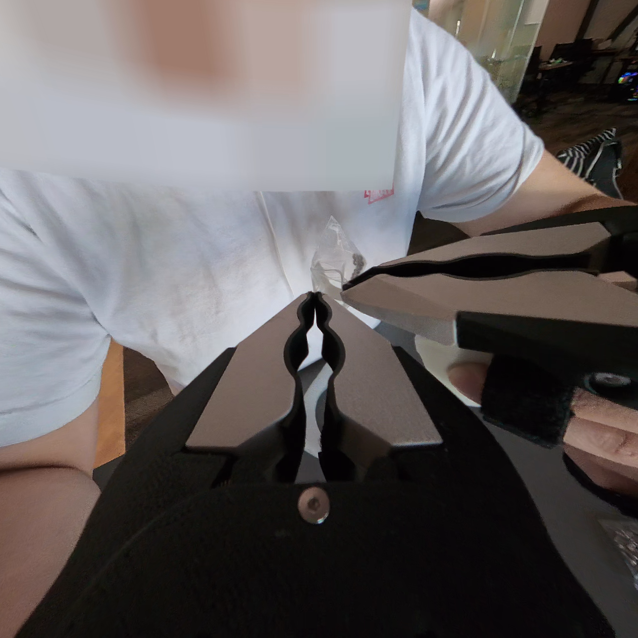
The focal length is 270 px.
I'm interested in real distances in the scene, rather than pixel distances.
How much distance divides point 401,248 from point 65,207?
0.957 feet

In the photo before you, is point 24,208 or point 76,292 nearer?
point 24,208

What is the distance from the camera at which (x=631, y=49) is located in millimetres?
4408

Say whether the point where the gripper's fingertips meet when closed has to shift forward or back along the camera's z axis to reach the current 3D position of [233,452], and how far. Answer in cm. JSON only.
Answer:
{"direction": "back", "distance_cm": 9.0}

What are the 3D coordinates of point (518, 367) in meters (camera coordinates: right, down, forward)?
(0.062, 0.015, 0.083)

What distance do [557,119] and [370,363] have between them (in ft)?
23.686

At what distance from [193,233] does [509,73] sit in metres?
4.163

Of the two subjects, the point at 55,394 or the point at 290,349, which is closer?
the point at 290,349

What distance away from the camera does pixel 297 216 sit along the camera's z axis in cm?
23.9

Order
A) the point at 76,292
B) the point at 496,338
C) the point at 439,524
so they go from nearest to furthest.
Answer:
the point at 439,524 < the point at 496,338 < the point at 76,292

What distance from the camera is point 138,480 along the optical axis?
0.190 ft

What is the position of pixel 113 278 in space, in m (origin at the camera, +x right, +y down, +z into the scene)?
(-0.150, -0.030, 0.196)

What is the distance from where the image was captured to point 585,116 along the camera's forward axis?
4745 millimetres

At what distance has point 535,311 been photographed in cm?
7.7

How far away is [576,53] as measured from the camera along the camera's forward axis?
15.181ft

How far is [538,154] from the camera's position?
0.251 m

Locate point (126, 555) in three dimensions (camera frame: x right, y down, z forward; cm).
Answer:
(-3.2, 3.9, 4.4)

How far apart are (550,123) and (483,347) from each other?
6.992 meters

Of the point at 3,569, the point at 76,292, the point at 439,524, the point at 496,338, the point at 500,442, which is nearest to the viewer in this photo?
the point at 439,524

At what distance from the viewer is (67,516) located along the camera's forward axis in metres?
0.171

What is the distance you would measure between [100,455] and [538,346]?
1888mm

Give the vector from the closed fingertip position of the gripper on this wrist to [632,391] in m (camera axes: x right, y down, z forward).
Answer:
(0.074, 0.030, -0.092)

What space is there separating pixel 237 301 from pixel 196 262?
5.1 cm

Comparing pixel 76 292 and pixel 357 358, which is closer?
pixel 357 358

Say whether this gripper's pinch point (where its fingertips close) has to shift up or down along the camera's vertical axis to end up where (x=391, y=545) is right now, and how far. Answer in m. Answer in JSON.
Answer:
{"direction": "down", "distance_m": 0.051}

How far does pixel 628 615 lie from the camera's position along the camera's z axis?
0.175 meters

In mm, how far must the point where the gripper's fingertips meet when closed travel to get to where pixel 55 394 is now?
208
